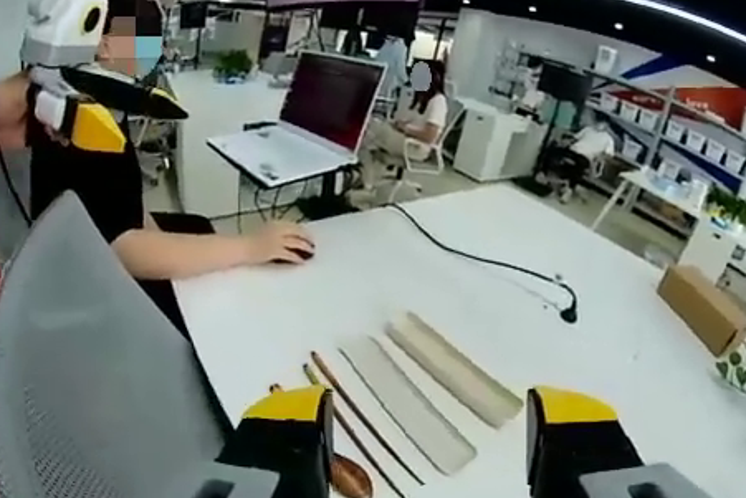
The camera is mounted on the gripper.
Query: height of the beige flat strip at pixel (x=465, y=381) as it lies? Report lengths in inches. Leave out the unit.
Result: 0.9
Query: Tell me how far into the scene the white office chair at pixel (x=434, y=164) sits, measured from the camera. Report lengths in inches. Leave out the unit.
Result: 110.3
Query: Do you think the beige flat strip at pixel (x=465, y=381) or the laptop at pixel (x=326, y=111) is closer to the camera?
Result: beige flat strip
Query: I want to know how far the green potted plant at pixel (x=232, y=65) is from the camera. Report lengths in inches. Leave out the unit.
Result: 99.6
